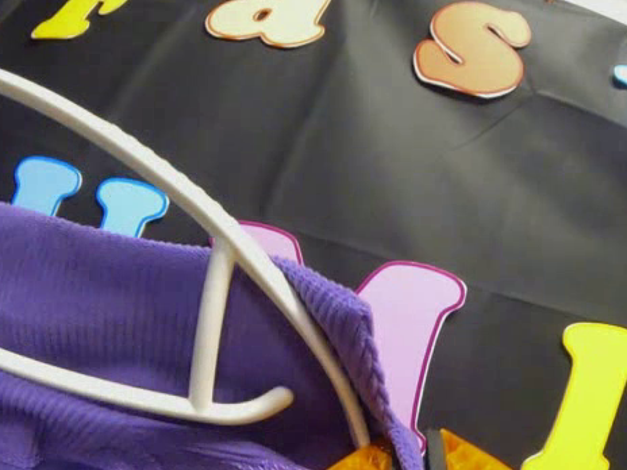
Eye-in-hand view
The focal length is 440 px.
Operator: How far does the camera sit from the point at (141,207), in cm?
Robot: approx. 59.1 cm
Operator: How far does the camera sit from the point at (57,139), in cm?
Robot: approx. 64.7 cm
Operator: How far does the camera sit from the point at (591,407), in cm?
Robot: approx. 47.5 cm
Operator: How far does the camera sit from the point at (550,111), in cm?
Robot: approx. 60.8 cm
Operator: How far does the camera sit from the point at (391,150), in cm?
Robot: approx. 60.2 cm
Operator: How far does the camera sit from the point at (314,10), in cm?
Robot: approx. 69.3 cm
